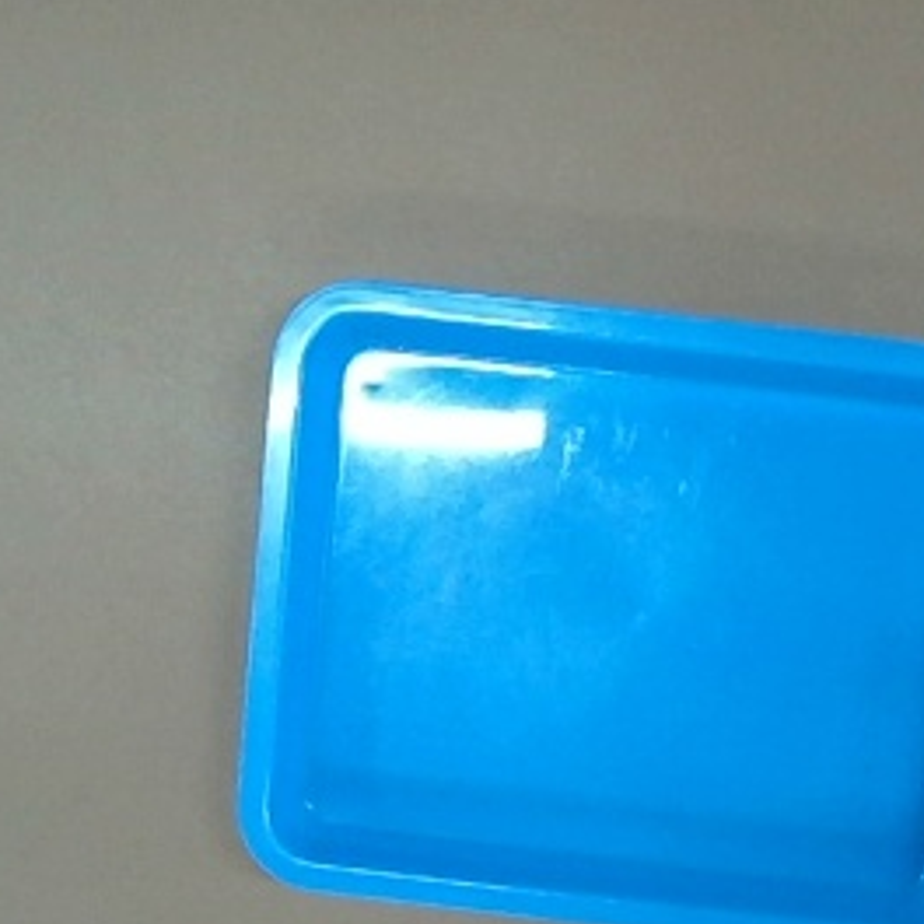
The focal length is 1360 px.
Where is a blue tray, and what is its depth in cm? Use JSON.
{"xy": [645, 610], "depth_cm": 60.9}
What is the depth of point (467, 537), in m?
0.606
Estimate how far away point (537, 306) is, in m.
0.570
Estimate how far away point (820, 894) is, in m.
0.614
